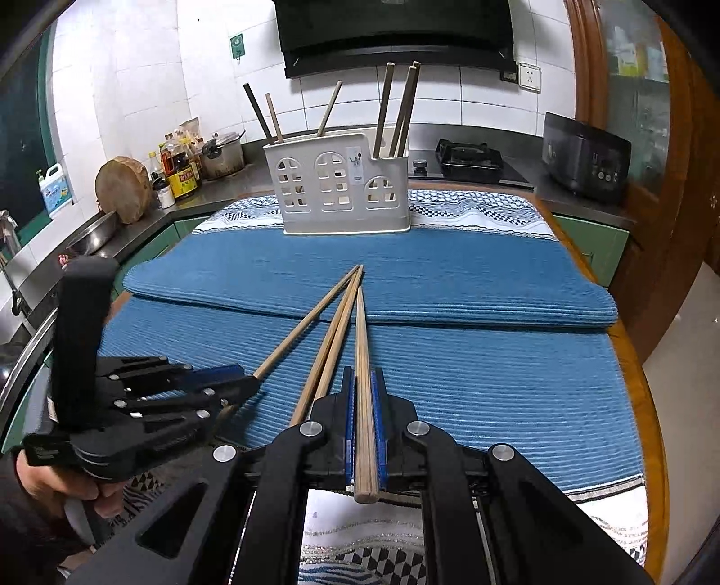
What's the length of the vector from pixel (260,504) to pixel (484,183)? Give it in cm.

76.3

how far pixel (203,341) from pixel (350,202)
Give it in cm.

25.2

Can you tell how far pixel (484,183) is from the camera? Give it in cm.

62.0

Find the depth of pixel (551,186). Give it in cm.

62.1

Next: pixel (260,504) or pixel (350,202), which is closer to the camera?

pixel (260,504)

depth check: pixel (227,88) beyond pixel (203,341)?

yes

